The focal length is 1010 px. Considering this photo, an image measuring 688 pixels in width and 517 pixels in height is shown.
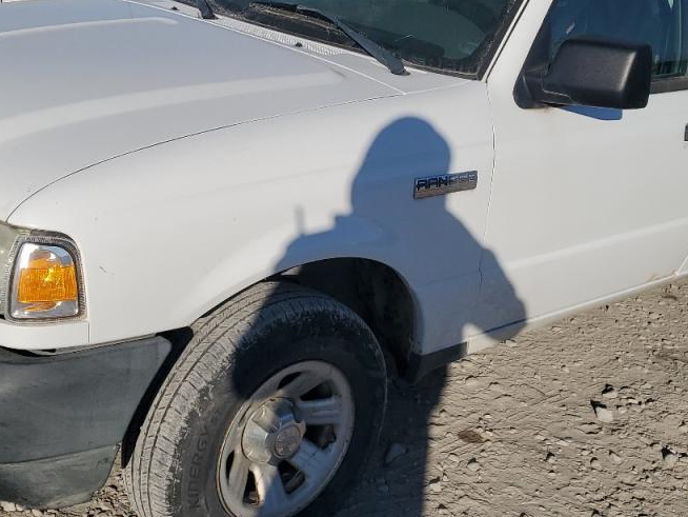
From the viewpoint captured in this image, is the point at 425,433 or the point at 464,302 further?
the point at 425,433

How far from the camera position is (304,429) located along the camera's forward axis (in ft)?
9.63

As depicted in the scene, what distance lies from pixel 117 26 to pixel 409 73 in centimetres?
101

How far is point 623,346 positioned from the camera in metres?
4.81

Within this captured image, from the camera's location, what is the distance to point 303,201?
2.64m

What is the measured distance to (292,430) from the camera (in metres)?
2.87

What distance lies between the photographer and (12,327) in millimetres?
2333

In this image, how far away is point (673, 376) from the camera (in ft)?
15.0

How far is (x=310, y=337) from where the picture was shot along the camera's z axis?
9.02 ft

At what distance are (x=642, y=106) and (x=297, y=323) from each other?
1222 millimetres

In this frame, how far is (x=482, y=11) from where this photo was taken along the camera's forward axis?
3.23 meters

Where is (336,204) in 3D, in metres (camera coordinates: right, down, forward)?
(-0.02, -0.14, 2.70)

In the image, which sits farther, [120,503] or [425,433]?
[425,433]

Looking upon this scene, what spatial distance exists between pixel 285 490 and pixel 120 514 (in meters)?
0.56

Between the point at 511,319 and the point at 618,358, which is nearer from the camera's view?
the point at 511,319

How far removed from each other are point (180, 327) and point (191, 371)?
0.11 meters

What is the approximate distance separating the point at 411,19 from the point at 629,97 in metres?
0.80

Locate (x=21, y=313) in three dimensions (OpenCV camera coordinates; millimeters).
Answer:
(-745, 126, 2346)

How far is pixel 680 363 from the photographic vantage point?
4708 millimetres

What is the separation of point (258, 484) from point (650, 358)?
249cm

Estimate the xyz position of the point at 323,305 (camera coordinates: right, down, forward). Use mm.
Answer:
(-56, 130, 2776)

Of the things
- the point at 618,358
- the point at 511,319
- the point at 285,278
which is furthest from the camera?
the point at 618,358

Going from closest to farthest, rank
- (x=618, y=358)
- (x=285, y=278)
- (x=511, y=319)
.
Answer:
(x=285, y=278) < (x=511, y=319) < (x=618, y=358)
